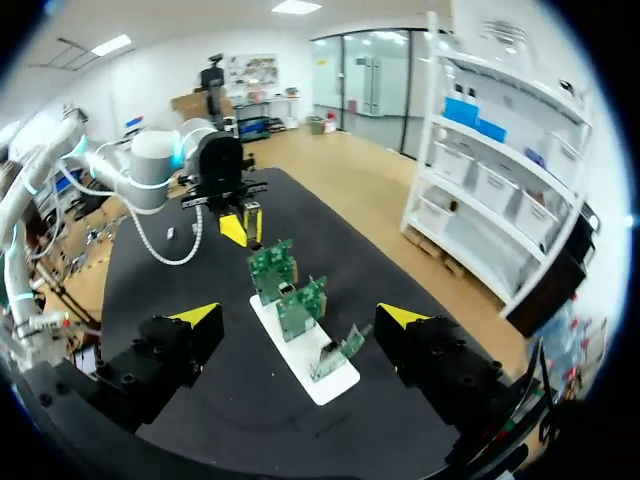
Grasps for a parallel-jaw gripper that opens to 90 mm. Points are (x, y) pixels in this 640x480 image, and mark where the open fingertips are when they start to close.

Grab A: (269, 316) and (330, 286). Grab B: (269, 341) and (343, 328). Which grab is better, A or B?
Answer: A

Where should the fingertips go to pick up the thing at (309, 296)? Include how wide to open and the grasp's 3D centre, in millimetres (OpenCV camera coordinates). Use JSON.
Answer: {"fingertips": [[270, 319], [331, 285]], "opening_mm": 85, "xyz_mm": [-6, 80, 236]}

